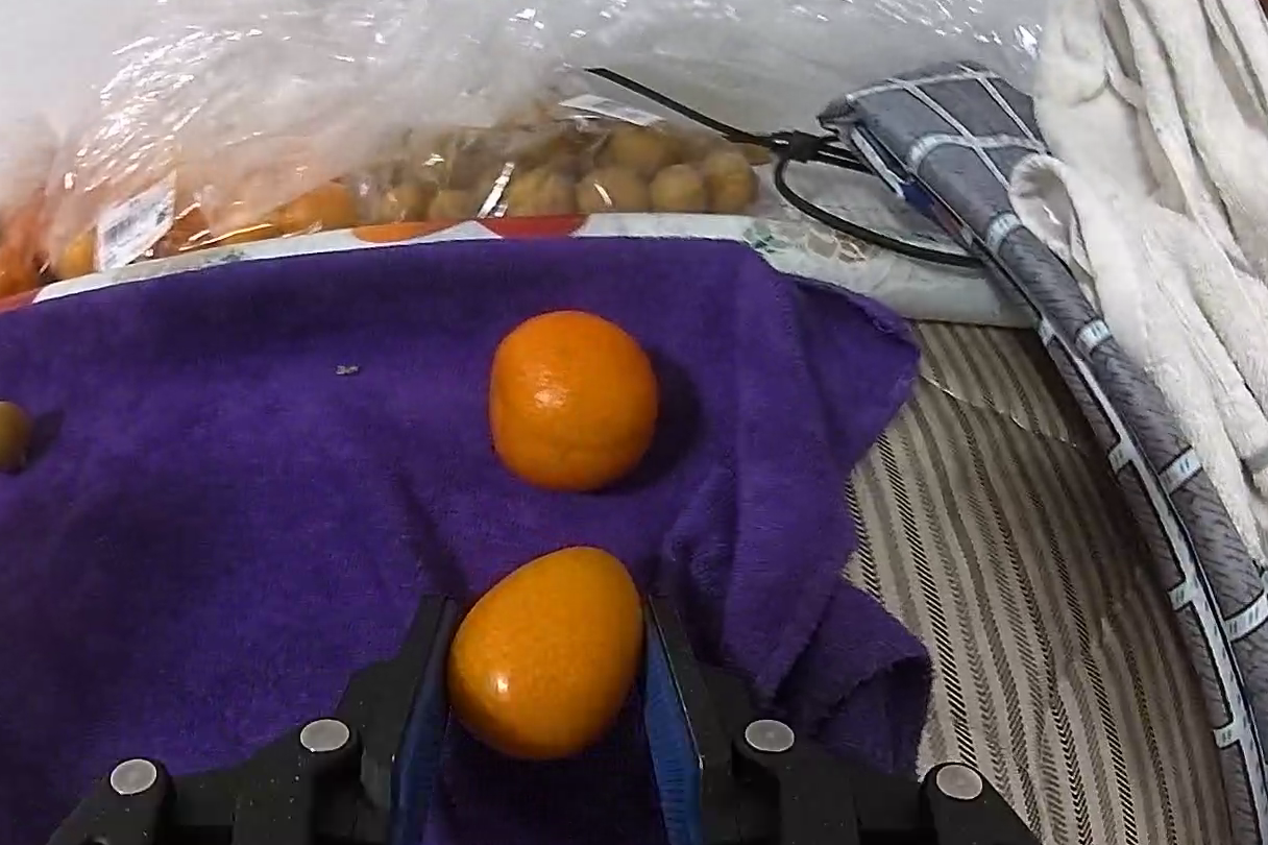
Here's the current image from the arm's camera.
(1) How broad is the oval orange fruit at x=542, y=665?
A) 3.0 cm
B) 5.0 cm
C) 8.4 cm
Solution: A) 3.0 cm
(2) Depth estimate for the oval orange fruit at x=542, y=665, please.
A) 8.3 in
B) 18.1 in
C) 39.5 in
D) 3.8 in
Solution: D) 3.8 in
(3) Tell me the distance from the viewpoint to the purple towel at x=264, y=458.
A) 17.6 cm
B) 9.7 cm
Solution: A) 17.6 cm
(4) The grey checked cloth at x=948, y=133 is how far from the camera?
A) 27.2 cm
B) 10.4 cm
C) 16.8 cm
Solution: C) 16.8 cm
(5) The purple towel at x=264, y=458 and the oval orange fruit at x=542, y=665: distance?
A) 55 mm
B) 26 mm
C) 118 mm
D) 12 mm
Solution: C) 118 mm
